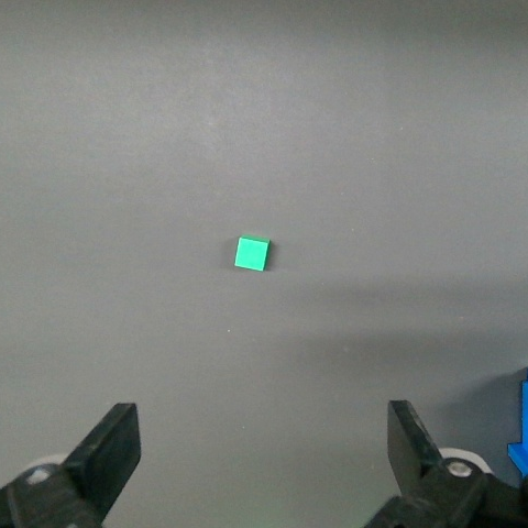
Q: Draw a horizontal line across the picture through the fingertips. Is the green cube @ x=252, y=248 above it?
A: yes
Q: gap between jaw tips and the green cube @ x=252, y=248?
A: about 0.375 m
